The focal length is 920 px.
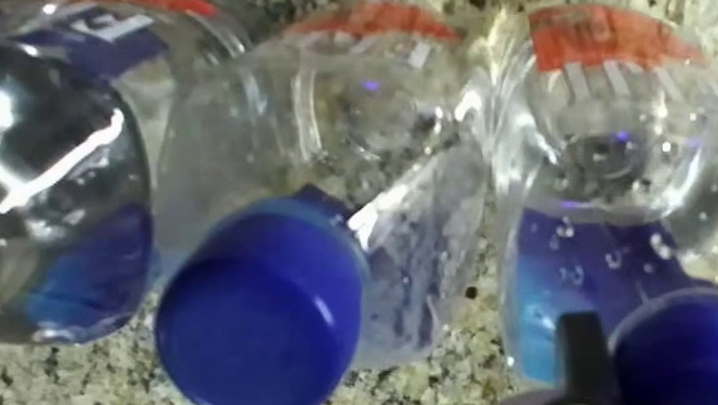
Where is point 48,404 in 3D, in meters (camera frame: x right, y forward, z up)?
(-0.116, 0.372, -0.078)

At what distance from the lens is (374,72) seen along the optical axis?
0.189m

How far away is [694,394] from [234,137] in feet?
0.317

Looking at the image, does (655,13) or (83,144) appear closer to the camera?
(83,144)

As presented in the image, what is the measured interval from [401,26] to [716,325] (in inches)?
5.36

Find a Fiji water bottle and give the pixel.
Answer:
(640, 213)

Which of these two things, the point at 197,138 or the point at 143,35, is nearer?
the point at 197,138

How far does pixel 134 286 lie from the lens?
20.0cm

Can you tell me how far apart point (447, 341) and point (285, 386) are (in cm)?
20.1

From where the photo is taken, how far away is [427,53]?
220 mm

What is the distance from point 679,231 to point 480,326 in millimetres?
161

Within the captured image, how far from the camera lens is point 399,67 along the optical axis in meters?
0.198

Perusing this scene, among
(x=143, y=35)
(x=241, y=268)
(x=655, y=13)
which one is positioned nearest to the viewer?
(x=241, y=268)

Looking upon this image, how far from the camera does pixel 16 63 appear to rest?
0.187 m

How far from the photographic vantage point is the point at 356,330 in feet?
0.489

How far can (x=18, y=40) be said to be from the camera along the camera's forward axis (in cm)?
19.4

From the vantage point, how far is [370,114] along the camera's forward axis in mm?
176

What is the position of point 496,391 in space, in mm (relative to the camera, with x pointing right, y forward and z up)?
(52, 342, -72)
